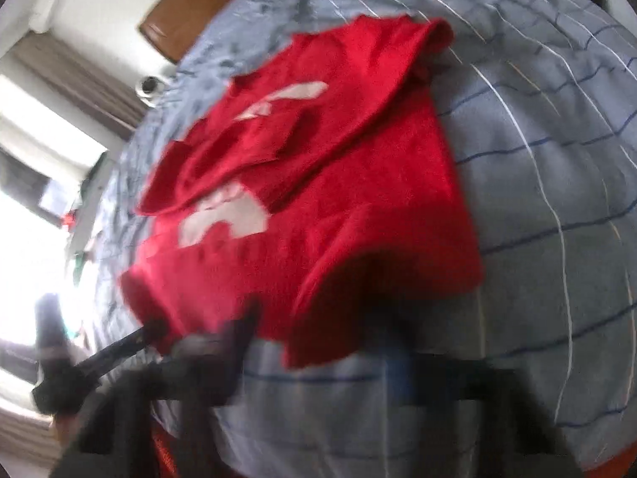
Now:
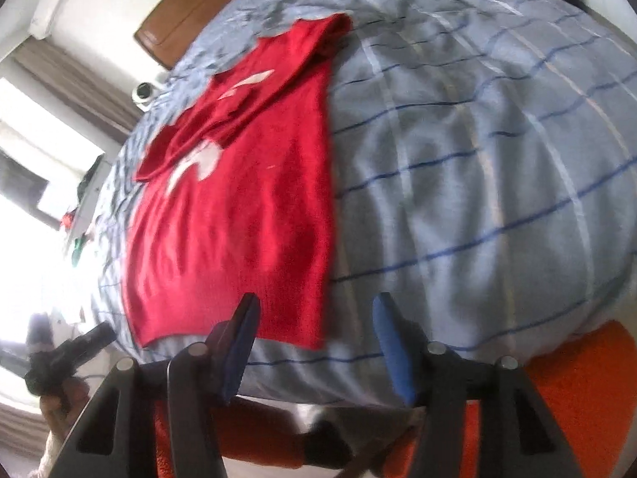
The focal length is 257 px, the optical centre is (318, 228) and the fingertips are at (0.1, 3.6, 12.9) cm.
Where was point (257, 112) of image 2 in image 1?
[327, 160]
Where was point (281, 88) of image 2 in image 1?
[364, 125]
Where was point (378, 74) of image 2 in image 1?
[529, 148]
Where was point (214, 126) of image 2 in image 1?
[250, 166]
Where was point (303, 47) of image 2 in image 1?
[383, 59]
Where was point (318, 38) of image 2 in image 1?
[414, 50]
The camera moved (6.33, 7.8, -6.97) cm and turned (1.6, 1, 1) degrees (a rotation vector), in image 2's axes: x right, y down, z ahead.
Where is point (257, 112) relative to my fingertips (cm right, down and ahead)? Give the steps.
Same point in image 1: (327, 160)
Lens distortion: too large to triangulate
Depth by eye ≈ 24.1 cm
Right of the camera ≈ -6.2 cm
Down from the camera ≈ -12.0 cm
Offset = (right, down, depth) - fingertips = (-6.2, -12.0, 24.1) - (0.1, 3.6, 12.9) = (-6.3, -15.6, 11.2) cm
Between the fingers? no
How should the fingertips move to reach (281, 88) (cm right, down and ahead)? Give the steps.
Same point in image 1: (364, 125)
Lens distortion: too large to triangulate
Depth by eye ≈ 23.3 cm
Right of the camera ≈ -3.8 cm
Down from the camera ≈ -14.2 cm
Offset = (right, down, depth) - fingertips = (-3.8, -14.2, 23.3) - (0.1, 3.6, 12.9) = (-3.9, -17.8, 10.4) cm
Between the fingers? no
